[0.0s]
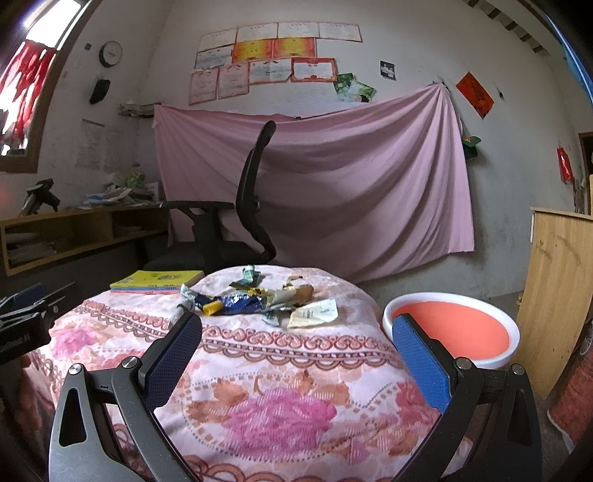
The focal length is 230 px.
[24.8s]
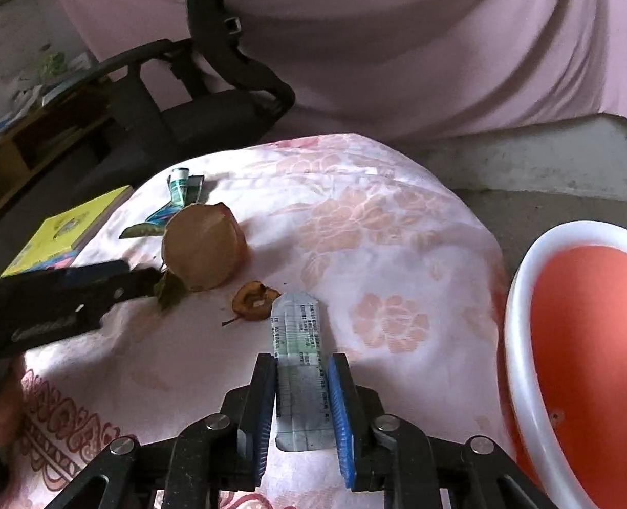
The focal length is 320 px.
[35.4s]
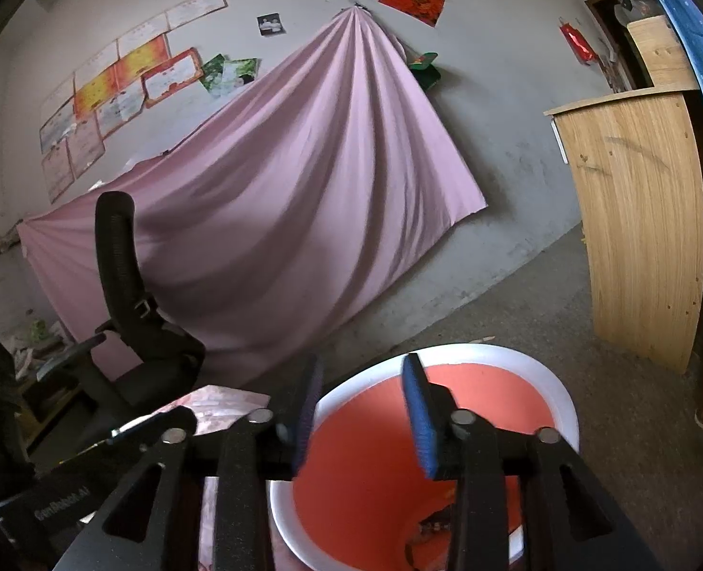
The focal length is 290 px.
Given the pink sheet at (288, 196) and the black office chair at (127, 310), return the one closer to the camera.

the black office chair

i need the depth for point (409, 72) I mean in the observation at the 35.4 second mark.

38.0 inches

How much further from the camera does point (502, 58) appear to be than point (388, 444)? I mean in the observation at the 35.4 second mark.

32.0 inches

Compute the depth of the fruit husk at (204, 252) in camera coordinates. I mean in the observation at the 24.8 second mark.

6.9 inches

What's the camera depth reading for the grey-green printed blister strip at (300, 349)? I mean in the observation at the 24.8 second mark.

5.1 inches

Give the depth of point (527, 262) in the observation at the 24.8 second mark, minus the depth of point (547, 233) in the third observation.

-47.0 inches

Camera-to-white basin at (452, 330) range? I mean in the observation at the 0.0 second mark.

15.4 inches

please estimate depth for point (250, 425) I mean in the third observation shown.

2.9 inches

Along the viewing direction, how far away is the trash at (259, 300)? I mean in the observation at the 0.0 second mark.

12.2 inches

